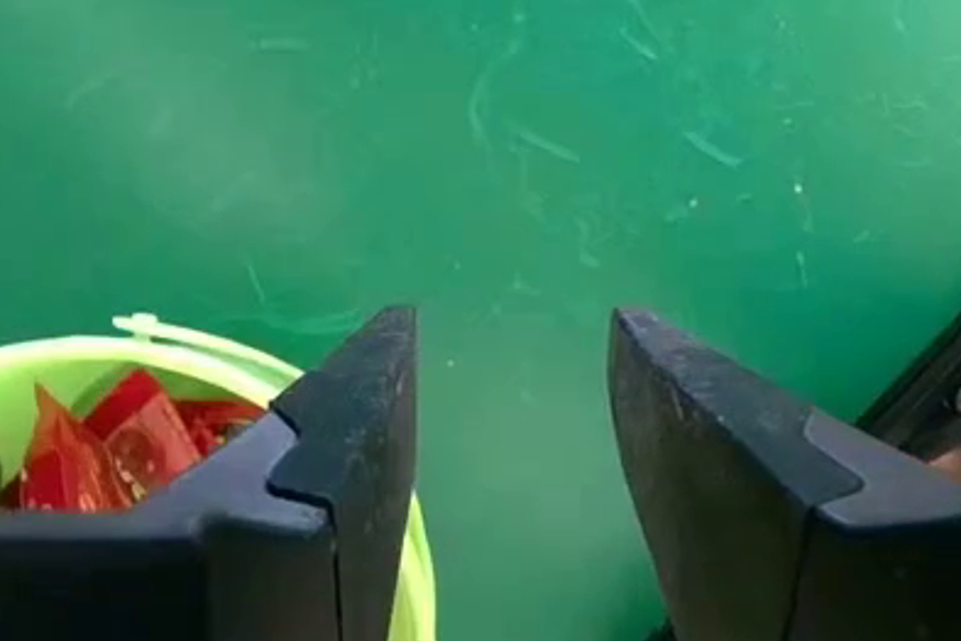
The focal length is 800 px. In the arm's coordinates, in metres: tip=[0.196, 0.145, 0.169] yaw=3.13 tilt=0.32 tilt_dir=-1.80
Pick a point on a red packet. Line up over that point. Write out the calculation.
Red packet: pixel (133, 419)
Going straight down, the gripper lands at: (450, 243)
Gap right in the image ~ -0.099 m
Gap up in the image ~ -0.048 m
Image right, in the arm's axes = (cos(yaw), sin(yaw)) = (cos(3.13), sin(3.13)) = (-1.000, 0.012)
Image up, in the arm's axes = (-sin(yaw), cos(yaw)) = (-0.012, -1.000)
Move = gap right * image right + gap up * image up = -0.099 * (-1.000, 0.012) + (-0.048) * (-0.012, -1.000) = (0.100, 0.047) m
New position = tip + move = (0.196, 0.145) + (0.100, 0.047) = (0.296, 0.192) m
Distance to move = sqrt(0.100**2 + 0.047**2) = 0.110 m
Lined up to begin with (within 0.02 m)? 0.110 >= 0.02, so no
